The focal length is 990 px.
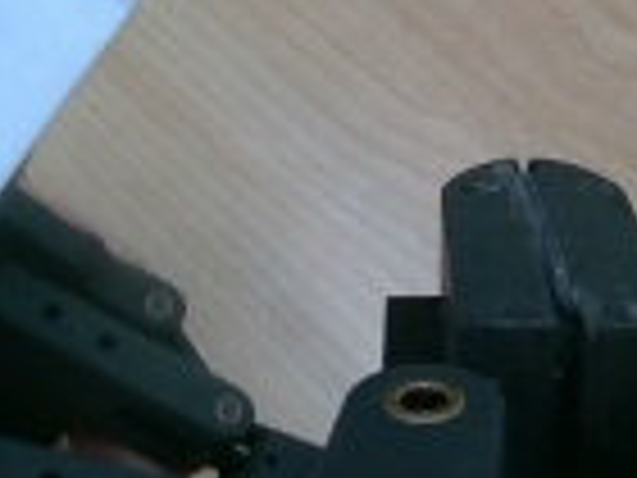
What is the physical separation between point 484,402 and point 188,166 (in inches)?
8.42

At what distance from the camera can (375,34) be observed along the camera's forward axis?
294mm

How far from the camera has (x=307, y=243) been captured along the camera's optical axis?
0.837 ft

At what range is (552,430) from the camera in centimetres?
7.9

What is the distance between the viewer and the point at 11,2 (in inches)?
4.73

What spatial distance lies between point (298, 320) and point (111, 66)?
0.354ft

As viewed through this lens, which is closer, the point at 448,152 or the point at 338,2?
the point at 448,152

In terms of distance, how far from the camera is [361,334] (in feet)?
0.783

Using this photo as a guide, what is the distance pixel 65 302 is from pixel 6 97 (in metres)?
0.063

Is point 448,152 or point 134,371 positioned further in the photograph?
point 448,152

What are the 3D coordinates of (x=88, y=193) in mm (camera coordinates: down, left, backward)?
(-13, 60, -275)

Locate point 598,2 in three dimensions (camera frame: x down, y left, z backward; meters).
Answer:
(-0.072, -0.085, -0.289)

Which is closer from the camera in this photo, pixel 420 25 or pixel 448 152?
pixel 448 152

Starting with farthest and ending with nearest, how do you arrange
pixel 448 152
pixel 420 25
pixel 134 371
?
pixel 420 25
pixel 448 152
pixel 134 371

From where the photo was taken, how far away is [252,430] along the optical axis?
0.178 meters

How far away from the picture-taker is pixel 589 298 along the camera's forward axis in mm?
78

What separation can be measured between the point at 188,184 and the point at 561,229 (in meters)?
0.191

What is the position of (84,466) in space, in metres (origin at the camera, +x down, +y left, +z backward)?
(0.035, 0.035, -0.159)

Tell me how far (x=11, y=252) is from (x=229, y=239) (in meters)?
0.095

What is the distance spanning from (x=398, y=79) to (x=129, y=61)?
0.265 ft

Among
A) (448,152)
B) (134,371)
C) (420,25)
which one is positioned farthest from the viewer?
(420,25)

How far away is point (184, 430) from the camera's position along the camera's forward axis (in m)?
0.173

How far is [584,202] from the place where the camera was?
0.094 meters
